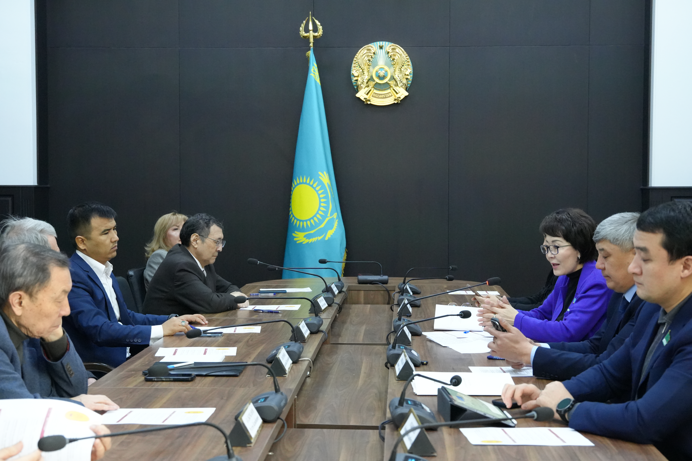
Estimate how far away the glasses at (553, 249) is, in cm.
500.4
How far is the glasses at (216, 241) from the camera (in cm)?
596.2
